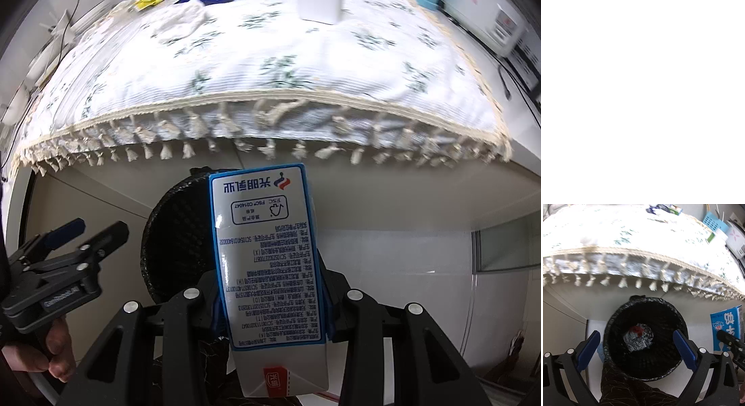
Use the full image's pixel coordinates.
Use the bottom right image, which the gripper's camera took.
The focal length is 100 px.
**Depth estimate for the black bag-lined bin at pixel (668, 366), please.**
Roughly 28.2 cm from the viewpoint.

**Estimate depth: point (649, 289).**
Approximately 26.7 cm.

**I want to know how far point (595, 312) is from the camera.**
I'd say 51.0 cm.

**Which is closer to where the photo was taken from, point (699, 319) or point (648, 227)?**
The closer one is point (648, 227).

